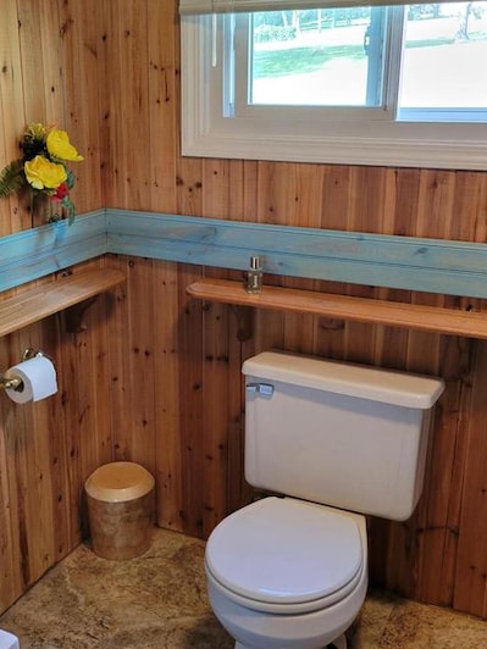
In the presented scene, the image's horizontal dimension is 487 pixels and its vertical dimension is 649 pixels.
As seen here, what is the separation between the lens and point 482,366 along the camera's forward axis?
7.59 ft

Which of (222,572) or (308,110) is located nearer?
(222,572)

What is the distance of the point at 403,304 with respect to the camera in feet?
7.62

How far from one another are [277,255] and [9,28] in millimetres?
978

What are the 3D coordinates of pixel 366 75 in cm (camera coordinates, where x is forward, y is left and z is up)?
(227, -34, 69)

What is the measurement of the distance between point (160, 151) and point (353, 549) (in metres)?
1.30

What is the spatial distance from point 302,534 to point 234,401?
63cm

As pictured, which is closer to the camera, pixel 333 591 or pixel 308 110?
pixel 333 591

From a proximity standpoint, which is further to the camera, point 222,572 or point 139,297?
point 139,297

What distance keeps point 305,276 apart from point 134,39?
89 cm

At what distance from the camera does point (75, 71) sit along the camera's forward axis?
2443mm

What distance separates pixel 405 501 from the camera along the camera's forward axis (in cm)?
227

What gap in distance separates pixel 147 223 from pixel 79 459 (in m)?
0.83

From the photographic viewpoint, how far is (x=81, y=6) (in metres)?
2.43

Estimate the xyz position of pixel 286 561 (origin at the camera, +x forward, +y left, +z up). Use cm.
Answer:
(203, -10, -58)

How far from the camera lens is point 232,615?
1.96m

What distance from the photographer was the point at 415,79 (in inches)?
87.6

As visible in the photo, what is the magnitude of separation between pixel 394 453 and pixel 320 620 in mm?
510

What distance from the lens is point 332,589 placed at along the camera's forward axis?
6.38 ft

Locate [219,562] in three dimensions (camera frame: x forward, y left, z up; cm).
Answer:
(202, 6, -58)

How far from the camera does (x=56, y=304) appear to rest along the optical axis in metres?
2.27
